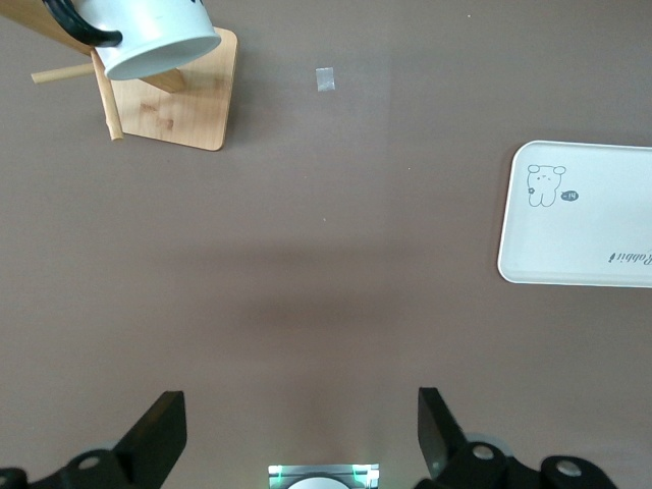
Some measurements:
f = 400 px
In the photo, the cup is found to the left of the gripper.
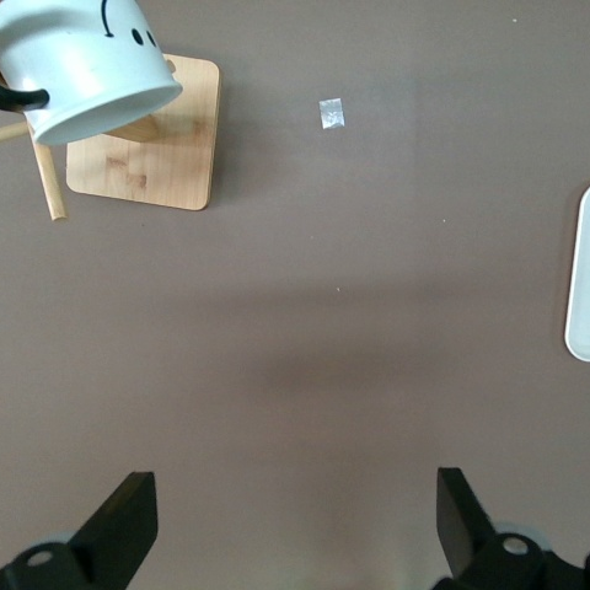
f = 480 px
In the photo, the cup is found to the left of the gripper.
